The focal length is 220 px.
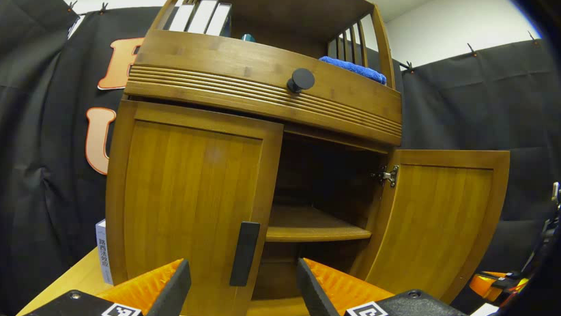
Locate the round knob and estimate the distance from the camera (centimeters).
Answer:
[300,80], 32.7 centimeters

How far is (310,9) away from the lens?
623mm

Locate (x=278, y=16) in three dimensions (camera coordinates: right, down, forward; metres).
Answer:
(0.020, -0.623, 0.688)

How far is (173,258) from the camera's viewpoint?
0.31 metres

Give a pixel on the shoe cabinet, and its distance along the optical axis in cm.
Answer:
(193,179), 32.0 cm

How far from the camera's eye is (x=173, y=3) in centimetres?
34.2

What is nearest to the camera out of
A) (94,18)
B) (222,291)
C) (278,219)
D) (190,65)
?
(190,65)

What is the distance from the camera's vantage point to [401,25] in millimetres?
1247

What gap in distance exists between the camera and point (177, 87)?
297 millimetres

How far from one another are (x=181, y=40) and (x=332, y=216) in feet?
2.02

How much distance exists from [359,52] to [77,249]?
158.8 centimetres

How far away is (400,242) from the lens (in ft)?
1.22

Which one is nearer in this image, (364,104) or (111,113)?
(364,104)

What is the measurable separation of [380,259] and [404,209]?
5.46 inches

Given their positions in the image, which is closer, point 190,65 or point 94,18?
point 190,65

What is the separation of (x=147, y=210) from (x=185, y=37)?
0.35m

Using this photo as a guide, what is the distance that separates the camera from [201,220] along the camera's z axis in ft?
1.08

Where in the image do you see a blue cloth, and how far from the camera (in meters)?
(353, 69), 0.444 meters

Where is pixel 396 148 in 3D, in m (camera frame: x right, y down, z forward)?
(0.263, -0.023, 0.444)

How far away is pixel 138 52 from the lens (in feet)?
0.90
